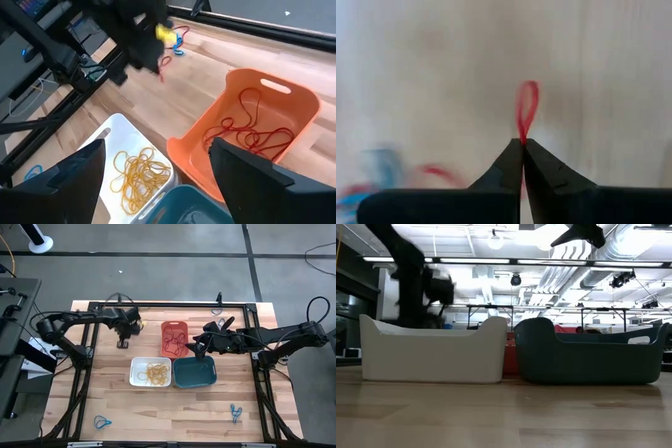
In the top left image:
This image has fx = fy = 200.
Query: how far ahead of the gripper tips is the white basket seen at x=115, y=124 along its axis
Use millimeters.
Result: 309 millimeters
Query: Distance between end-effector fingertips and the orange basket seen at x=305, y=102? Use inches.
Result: 11.8 inches
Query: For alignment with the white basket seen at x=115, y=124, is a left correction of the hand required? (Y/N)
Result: Y
